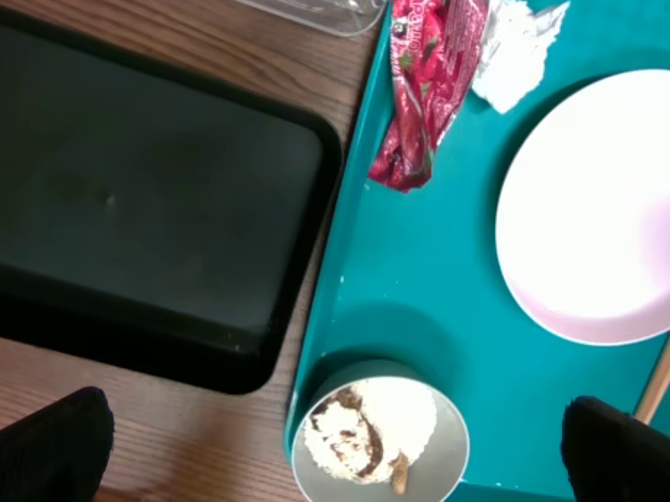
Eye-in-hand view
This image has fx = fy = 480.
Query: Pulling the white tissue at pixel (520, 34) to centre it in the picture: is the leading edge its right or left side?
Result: Left
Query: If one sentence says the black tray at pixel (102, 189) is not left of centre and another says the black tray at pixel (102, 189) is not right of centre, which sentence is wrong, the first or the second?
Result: The first
